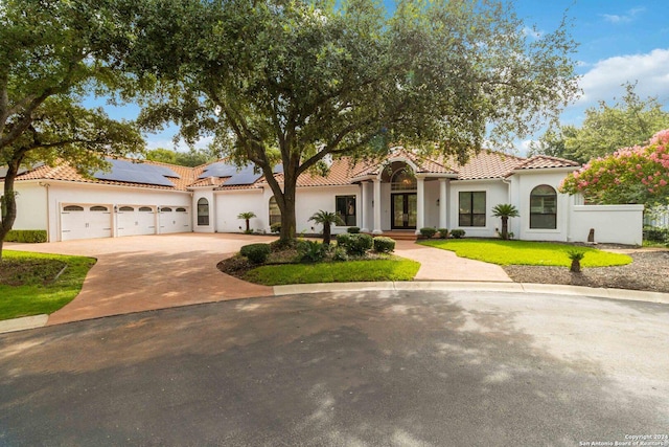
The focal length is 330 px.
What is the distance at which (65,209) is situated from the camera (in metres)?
18.6

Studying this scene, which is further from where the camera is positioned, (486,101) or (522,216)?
(522,216)

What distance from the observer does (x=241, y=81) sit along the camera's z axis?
7715 millimetres

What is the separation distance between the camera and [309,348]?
453 centimetres

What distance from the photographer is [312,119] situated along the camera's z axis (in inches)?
400

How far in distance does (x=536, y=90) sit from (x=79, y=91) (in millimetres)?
12754

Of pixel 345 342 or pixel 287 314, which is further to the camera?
pixel 287 314

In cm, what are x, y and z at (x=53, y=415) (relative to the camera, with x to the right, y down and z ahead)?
(-265, 180, 307)

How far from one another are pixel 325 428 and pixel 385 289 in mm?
5289

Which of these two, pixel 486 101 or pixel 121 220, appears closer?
pixel 486 101

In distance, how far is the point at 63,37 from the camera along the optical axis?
6504 millimetres

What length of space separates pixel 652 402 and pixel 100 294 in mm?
9553

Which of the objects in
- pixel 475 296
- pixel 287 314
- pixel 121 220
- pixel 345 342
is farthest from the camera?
pixel 121 220

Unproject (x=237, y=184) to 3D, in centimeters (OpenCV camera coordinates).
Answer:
(-732, -293, 2467)

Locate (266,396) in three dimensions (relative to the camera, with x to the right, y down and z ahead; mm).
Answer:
(-702, 1768, 3338)

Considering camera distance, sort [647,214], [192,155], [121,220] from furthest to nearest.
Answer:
[192,155] → [121,220] → [647,214]

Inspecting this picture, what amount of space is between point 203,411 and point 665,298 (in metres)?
8.97

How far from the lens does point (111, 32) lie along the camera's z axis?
19.6 feet

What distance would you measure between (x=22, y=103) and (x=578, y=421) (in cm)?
1225

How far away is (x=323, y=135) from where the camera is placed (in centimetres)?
1021

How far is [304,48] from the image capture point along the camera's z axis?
714cm

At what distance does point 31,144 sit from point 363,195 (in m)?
15.0

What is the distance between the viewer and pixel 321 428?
2.82 metres
